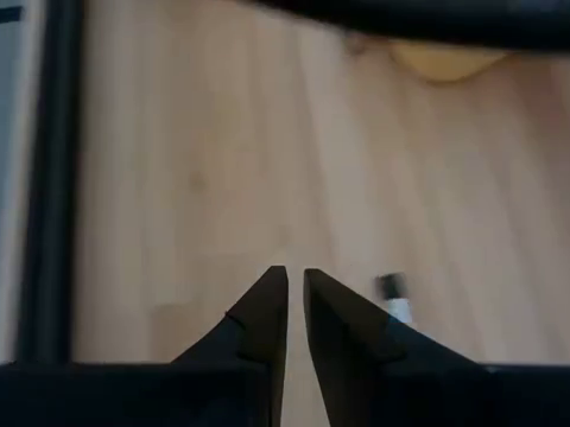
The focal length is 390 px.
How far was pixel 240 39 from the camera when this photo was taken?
0.747 feet

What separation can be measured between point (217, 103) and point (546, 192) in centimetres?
17.7

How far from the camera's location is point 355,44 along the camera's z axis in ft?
0.748

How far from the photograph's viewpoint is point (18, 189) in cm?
17.6

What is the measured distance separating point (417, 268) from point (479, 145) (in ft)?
0.251

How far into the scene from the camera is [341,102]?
0.216m

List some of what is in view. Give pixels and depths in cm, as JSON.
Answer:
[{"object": "battery", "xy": [393, 295], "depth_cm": 18.2}]

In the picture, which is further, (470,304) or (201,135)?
(201,135)

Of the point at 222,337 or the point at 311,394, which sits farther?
the point at 311,394

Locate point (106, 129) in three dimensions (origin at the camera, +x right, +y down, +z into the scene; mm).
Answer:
(-99, -46, 206)

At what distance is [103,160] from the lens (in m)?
0.200

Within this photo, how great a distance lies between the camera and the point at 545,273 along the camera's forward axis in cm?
18.9

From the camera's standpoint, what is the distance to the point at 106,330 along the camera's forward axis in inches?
6.80

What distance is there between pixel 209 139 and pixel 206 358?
16.4 cm

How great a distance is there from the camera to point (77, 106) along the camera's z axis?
20.9 cm

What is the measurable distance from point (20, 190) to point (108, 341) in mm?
84

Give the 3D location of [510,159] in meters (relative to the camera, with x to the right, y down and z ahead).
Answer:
(0.116, -0.028, 0.207)

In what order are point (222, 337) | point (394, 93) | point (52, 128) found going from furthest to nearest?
point (394, 93) → point (52, 128) → point (222, 337)
